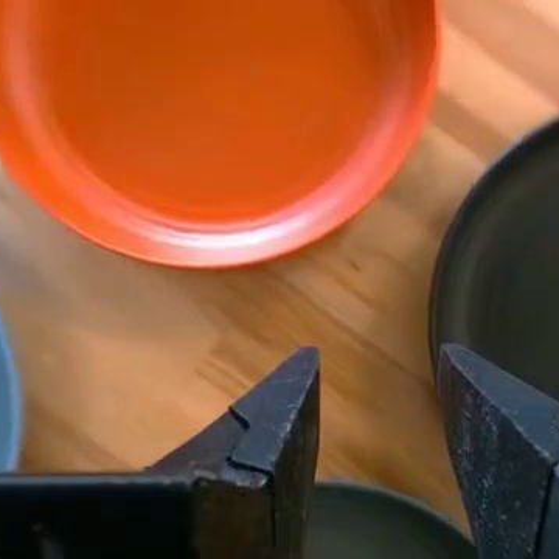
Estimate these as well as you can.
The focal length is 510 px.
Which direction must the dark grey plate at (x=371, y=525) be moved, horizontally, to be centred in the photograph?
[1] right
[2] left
2

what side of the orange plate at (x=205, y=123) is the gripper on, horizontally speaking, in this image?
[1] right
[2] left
1

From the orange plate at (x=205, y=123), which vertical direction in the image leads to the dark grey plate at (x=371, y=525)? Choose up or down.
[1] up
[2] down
2

